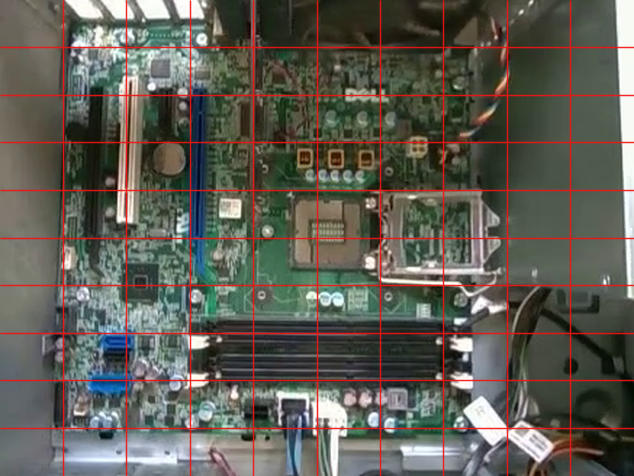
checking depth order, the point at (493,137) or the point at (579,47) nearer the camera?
point at (579,47)
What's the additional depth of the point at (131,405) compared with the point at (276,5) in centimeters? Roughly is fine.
20
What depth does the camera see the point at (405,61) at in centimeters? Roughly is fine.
35
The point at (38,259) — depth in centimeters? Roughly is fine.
31
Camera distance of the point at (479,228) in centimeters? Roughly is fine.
32
